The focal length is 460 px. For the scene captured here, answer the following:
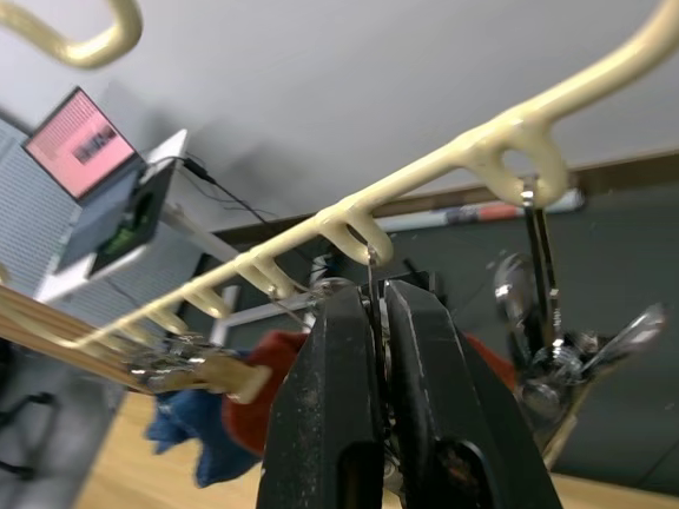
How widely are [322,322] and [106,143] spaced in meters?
1.238

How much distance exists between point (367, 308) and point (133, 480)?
545 millimetres

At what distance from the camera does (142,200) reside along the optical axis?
103.2 centimetres

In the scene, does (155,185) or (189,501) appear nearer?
(189,501)

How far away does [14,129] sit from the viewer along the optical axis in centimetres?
141.2

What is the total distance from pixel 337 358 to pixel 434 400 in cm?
1.5

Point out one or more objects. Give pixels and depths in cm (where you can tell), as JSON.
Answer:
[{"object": "open laptop screen", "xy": [78, 143], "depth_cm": 115.7}, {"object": "pale-gold wire clip hanger", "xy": [429, 170]}]

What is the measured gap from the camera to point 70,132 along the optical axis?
1.142 m

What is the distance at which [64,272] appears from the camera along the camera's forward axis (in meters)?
1.134

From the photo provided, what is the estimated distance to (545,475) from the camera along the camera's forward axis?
6.0cm

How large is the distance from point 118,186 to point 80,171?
147 millimetres

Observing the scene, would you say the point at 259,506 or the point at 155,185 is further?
the point at 155,185

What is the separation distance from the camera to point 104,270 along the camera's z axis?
3.230ft

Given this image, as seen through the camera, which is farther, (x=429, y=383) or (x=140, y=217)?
(x=140, y=217)

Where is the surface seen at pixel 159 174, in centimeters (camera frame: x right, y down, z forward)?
(-41.2, -18.2, 104.9)

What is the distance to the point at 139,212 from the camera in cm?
100.8

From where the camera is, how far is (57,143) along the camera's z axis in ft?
3.856

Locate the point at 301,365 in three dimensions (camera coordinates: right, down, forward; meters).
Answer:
(-0.006, 0.017, 0.072)
